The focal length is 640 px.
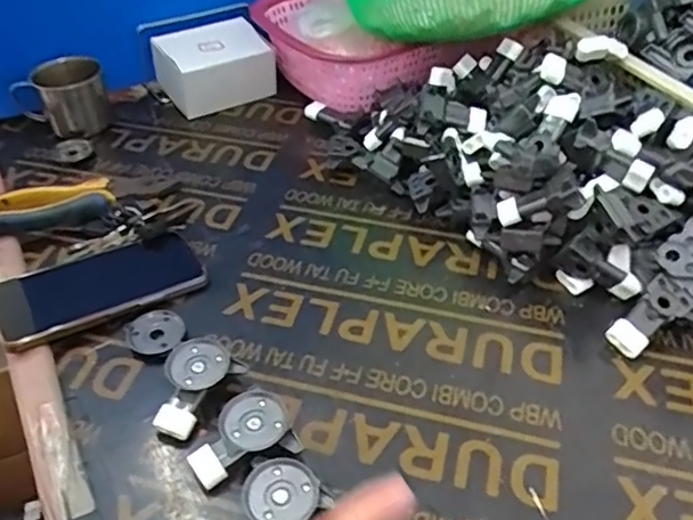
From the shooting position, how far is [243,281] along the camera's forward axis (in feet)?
1.774

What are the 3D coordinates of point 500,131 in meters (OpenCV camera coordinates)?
(0.138, -0.115, 0.583)

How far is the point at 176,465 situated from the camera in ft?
1.347

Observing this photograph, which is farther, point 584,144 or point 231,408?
point 584,144

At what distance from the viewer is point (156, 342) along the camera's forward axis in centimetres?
49.2

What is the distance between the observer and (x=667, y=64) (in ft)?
1.911

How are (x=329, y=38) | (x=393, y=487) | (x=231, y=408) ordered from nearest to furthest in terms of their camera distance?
(x=393, y=487) < (x=231, y=408) < (x=329, y=38)

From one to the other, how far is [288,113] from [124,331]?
1.146ft

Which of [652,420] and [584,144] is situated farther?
[584,144]

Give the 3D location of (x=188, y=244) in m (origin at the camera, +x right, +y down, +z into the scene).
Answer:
(-0.140, -0.014, 0.564)

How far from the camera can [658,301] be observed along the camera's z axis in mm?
490

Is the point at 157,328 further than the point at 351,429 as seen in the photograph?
Yes

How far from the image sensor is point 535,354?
48.9cm

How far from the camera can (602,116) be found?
1.811 ft

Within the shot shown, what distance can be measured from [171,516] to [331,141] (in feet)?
1.327

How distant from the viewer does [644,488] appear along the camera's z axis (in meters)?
0.412

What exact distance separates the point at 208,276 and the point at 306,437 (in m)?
0.171

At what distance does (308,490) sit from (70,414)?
183 millimetres

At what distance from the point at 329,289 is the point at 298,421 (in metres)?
0.131

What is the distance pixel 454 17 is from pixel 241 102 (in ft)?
0.879

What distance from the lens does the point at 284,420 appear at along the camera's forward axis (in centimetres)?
41.3

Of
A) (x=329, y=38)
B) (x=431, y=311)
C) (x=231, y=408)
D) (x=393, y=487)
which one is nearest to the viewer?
(x=393, y=487)

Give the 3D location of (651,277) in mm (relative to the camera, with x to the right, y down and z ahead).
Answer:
(235, 14, 509)
